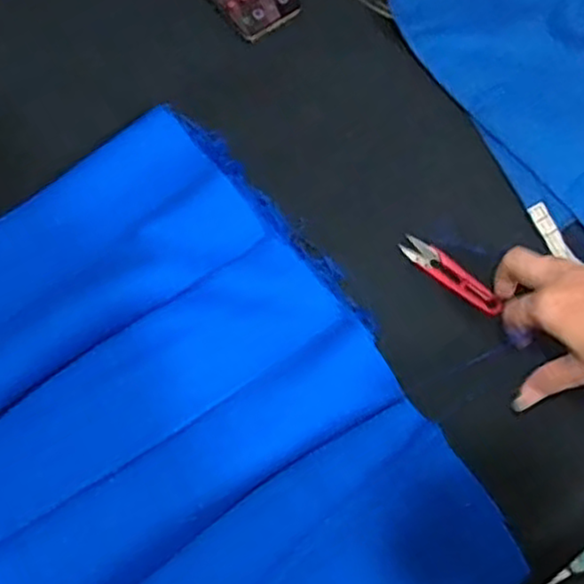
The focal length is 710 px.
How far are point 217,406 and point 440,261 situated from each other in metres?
0.238

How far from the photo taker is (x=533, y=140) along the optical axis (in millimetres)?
670

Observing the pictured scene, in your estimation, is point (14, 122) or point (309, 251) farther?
point (14, 122)

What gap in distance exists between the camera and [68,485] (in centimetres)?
61.0

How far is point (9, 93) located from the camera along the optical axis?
2.759 ft

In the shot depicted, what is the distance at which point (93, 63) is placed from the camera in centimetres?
80.3

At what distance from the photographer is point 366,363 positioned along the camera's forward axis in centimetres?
59.5

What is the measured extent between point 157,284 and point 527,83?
40.5cm

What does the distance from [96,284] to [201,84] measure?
0.292 m

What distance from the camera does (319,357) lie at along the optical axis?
0.611m

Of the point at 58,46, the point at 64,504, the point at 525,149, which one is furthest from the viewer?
the point at 58,46

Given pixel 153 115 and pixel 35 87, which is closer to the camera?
pixel 153 115

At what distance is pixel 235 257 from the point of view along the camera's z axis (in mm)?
613

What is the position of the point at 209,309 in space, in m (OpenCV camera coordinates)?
(-0.073, 0.015, 0.624)

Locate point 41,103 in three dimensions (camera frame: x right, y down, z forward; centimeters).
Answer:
(-30.0, -22.5, 82.5)

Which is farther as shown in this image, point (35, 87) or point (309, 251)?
point (35, 87)

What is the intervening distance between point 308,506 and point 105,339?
0.740ft

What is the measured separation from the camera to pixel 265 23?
730 mm

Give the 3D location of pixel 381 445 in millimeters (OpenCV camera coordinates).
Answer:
(73, 125, 589)

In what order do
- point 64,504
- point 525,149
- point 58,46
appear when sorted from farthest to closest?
point 58,46 → point 525,149 → point 64,504

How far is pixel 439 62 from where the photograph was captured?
26.91 inches

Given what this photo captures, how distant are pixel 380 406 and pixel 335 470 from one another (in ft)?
0.214

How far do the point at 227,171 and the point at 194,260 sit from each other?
90 millimetres
